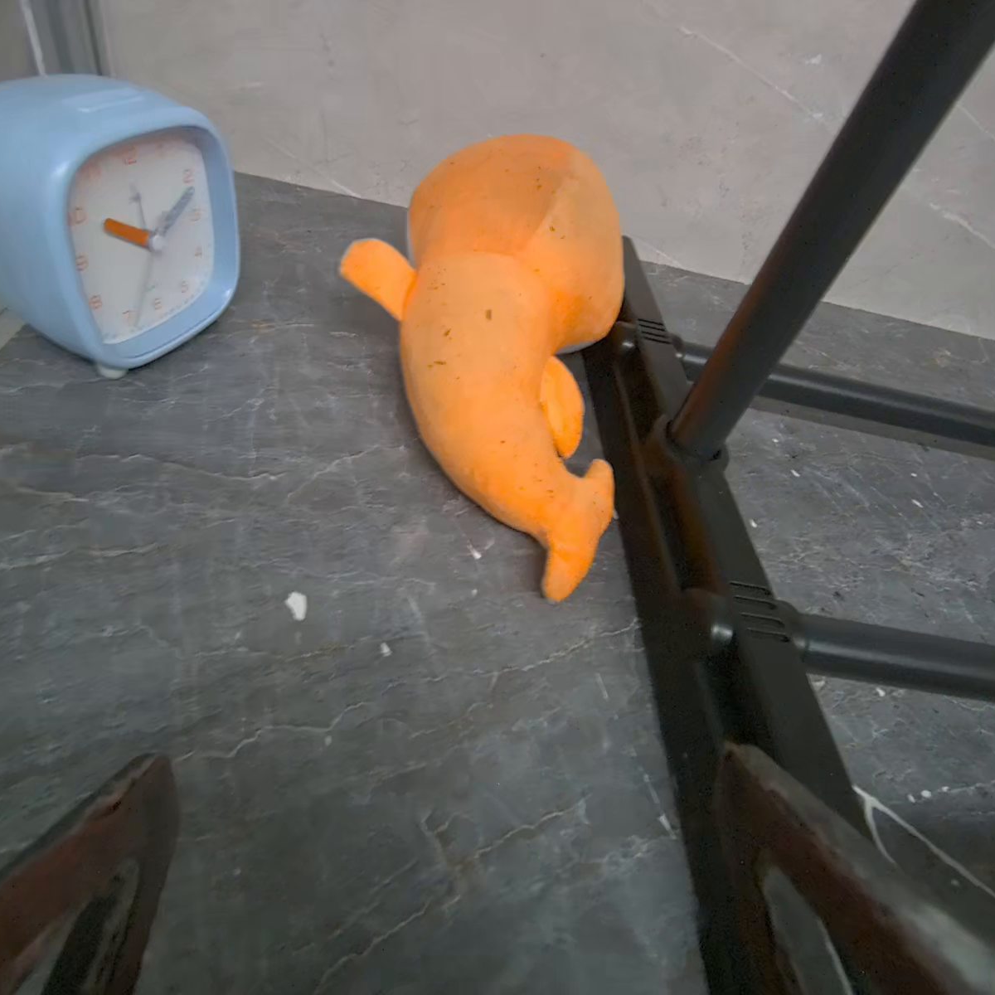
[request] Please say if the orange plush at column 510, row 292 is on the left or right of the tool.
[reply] It's right for the orange plush.
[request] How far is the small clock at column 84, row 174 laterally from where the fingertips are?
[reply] It's 12.8cm to the left.
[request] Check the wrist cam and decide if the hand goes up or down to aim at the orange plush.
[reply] Move the hand up.
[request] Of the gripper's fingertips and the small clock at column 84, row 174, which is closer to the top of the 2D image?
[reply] The small clock at column 84, row 174 is nearer the top of the 2D image than the gripper's fingertips.
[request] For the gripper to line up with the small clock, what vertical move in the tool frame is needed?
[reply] Offset is 8.8cm up.
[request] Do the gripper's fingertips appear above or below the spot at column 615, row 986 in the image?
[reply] In the image, the gripper's fingertips are above the spot at column 615, row 986.
